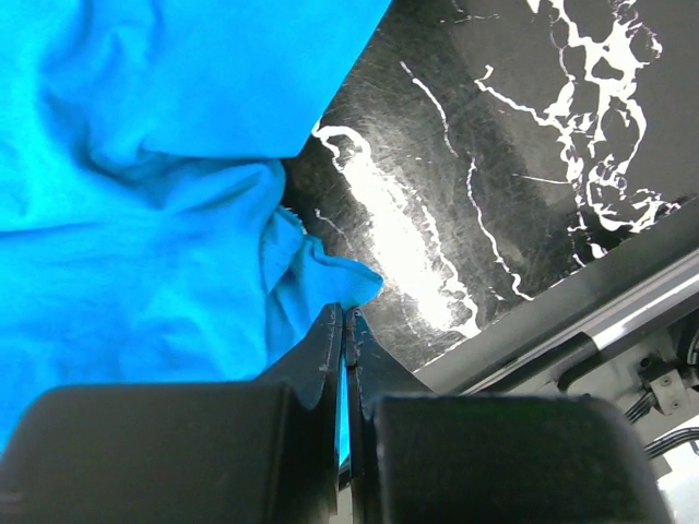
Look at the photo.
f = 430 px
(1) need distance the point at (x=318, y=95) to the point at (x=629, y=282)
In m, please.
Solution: 0.220
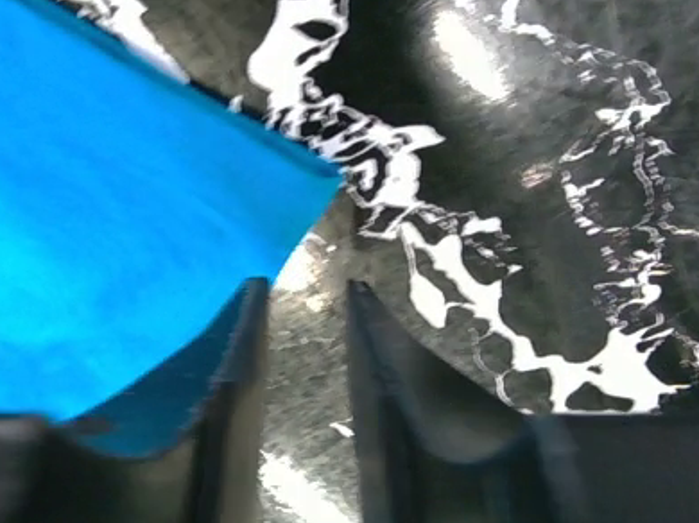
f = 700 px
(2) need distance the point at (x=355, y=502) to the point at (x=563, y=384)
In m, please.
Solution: 0.070
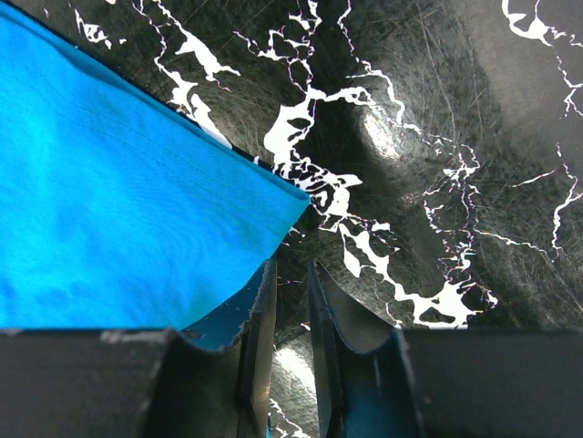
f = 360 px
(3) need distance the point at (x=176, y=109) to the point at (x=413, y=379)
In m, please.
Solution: 0.130
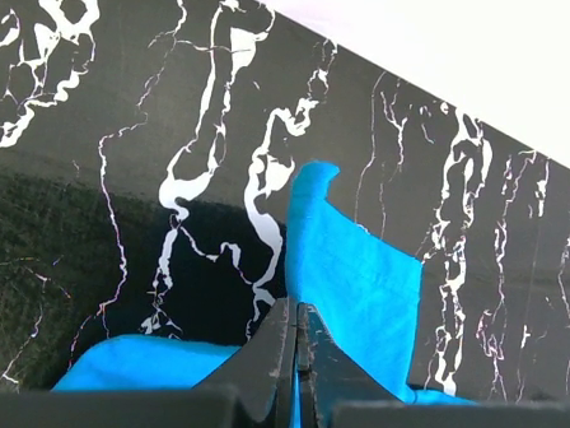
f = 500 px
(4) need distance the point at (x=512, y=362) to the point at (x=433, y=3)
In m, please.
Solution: 0.241
